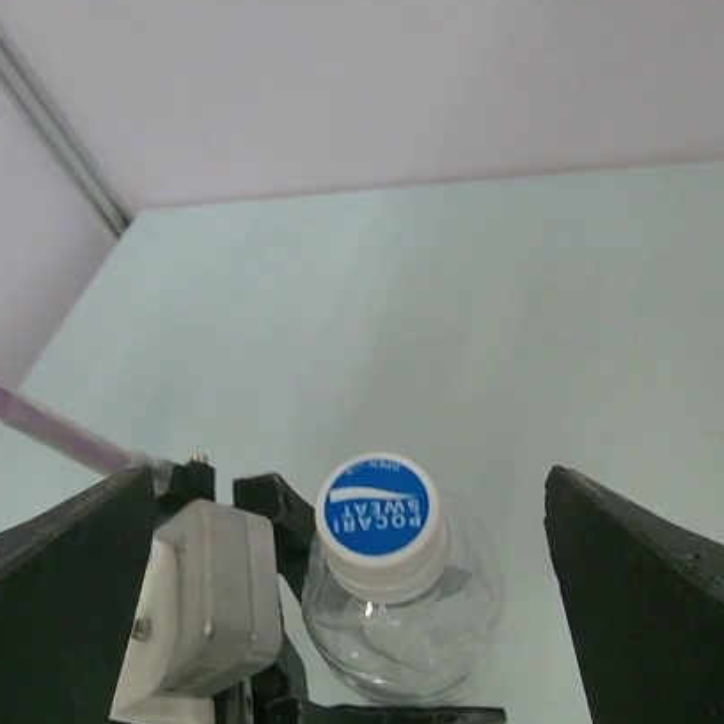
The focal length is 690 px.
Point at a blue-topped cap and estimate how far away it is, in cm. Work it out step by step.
Location: (382, 527)
Edge pixels: (322, 543), (439, 513)
Span in pixels = sqrt((439 - 322)^2 + (543 - 513)^2) = 121 px
True span ≈ 3.0 cm
Distance from the camera = focal length * true span / span in pixels = 690 * 3.0 / 121 = 17.1 cm
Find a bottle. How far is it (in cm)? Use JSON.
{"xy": [401, 598], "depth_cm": 18.3}
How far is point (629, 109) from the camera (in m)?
0.656
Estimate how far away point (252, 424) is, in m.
0.635
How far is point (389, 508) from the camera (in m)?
0.172
